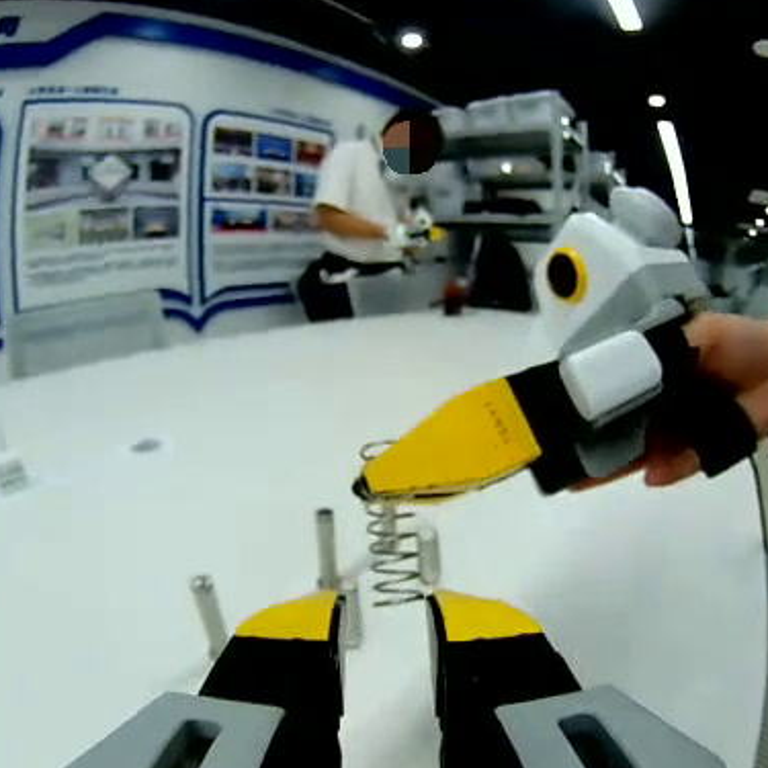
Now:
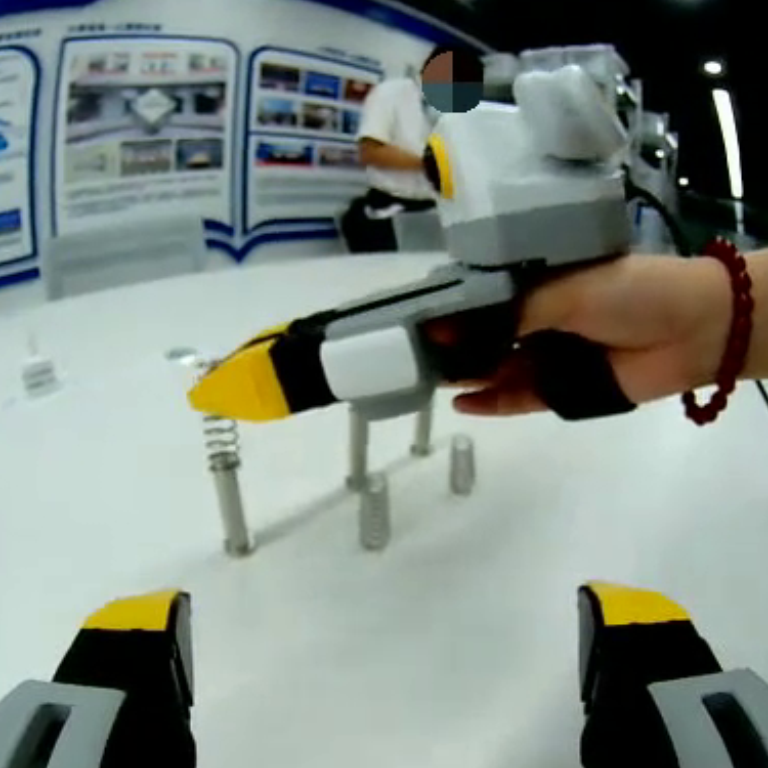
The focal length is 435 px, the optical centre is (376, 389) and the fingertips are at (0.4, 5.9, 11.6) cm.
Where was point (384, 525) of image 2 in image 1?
[358, 624]
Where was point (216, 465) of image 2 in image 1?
[195, 585]
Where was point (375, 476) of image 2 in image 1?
[346, 575]
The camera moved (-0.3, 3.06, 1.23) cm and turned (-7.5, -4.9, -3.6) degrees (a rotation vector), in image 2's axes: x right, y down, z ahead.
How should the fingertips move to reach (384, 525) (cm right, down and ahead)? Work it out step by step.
Match in image 1: (358, 624)
Lens distortion: too large to triangulate
Depth by eye ~ 22.7 cm
Right of the camera ~ 0.5 cm
Down from the camera ~ 7.4 cm
From the fingertips = (right, down, depth) - fingertips = (0.5, 7.4, 22.7) - (0.4, 5.9, 11.6) = (0.1, 1.5, 11.1) cm
If I closed now, would that point be between the fingertips? no
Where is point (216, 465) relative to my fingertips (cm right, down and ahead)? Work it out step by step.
Match in image 1: (195, 585)
Lens distortion: too large to triangulate
Depth by eye ~ 18.5 cm
Right of the camera ~ -7.2 cm
Down from the camera ~ 3.5 cm
From the fingertips = (right, down, depth) - fingertips = (-7.2, 3.5, 18.5) - (0.4, 5.9, 11.6) = (-7.6, -2.4, 6.9) cm
If I closed now, would that point be between the fingertips? no
